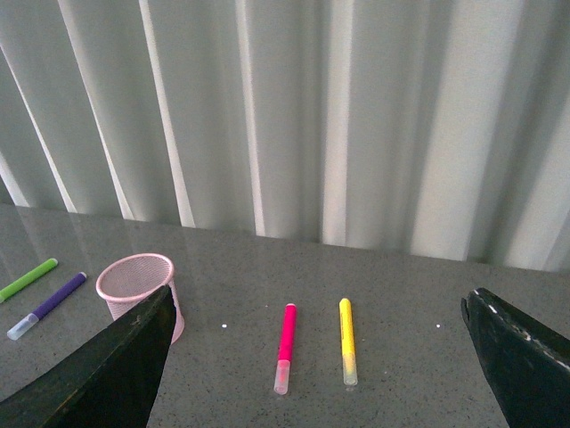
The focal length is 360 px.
(1) Is the pink cup @ 137,275 on the gripper's right or left side?
Solution: left
(2) Starting from the current fingertip position, how should the arm move in the gripper frame to reach the pink pen @ 288,334, in meters?
Solution: 0.005 metres left, 0.289 metres down, 0.245 metres forward
